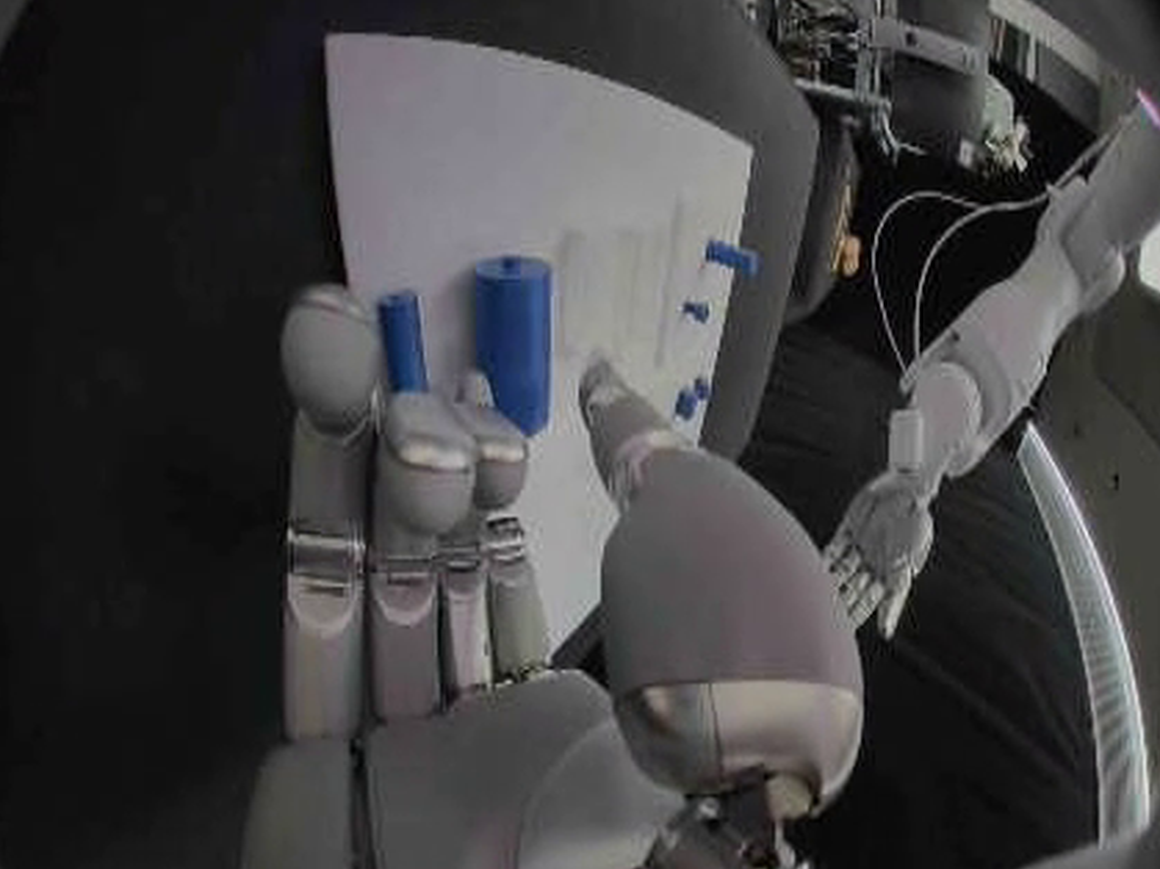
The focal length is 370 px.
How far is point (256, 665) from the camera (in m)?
0.132
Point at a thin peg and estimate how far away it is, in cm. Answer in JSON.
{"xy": [402, 339], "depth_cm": 12.0}
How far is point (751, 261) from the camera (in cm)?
25.8
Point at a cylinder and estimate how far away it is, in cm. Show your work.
Location: (519, 339)
Endpoints: (474, 345), (552, 345)
Span in the image = 552 - 474 = 78 px
Real span ≈ 3.1 cm
Distance from the camera = focal length * real span / span in the image = 370 * 3.1 / 78 = 14.7 cm
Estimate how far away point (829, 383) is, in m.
1.980
